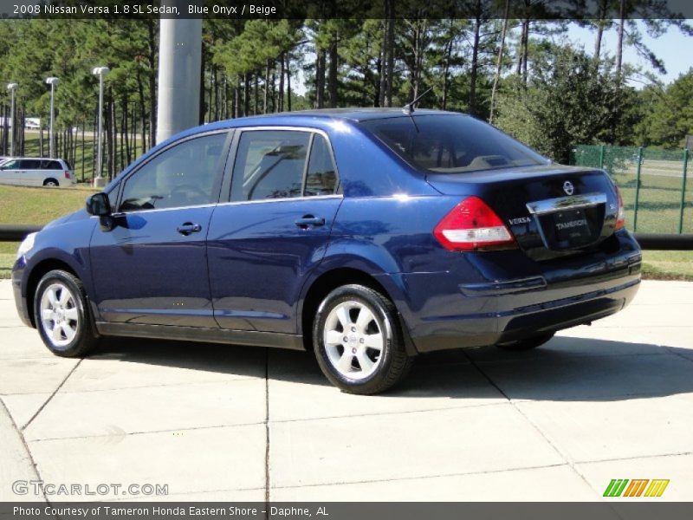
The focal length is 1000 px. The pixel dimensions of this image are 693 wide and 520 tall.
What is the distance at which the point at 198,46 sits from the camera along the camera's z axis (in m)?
11.4

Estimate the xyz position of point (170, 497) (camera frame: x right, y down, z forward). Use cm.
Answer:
(-77, 105, 438)

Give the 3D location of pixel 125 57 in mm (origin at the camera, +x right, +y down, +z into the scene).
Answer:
(-13290, -12146, 59812)

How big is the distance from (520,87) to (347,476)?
32.9 metres

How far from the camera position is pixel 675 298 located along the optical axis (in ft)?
32.5

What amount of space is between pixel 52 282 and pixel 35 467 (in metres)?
2.88

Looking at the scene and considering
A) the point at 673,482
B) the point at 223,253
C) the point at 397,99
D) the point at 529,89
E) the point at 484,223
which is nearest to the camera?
the point at 673,482

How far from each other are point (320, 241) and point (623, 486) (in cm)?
242

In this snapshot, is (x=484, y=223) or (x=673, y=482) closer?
(x=673, y=482)

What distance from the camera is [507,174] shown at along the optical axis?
19.2 feet

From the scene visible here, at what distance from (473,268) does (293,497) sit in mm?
1743

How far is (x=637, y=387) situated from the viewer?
6016 millimetres

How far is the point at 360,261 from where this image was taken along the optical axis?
5793 mm

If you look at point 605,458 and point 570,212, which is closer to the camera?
point 605,458

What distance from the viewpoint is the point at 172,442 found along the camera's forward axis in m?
5.25

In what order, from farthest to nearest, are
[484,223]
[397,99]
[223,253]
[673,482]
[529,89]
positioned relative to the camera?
1. [397,99]
2. [529,89]
3. [223,253]
4. [484,223]
5. [673,482]

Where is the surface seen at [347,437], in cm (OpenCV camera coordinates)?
(1, 93, 521)

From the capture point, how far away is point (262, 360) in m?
7.33

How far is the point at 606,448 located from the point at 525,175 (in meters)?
1.72

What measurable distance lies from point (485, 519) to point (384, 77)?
48770mm

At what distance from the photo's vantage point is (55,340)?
759 cm

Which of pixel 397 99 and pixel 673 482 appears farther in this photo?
pixel 397 99

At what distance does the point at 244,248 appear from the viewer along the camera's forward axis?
20.9ft
